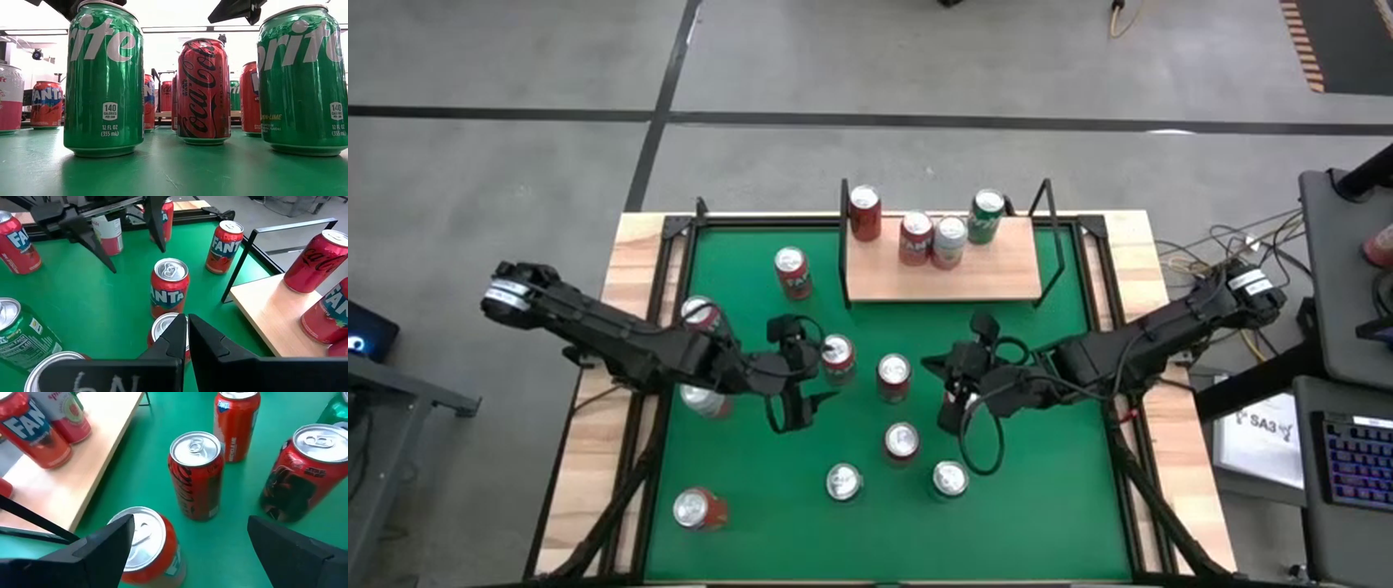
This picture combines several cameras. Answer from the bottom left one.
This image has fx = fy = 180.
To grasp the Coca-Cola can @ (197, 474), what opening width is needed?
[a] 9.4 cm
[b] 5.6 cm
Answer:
[b] 5.6 cm
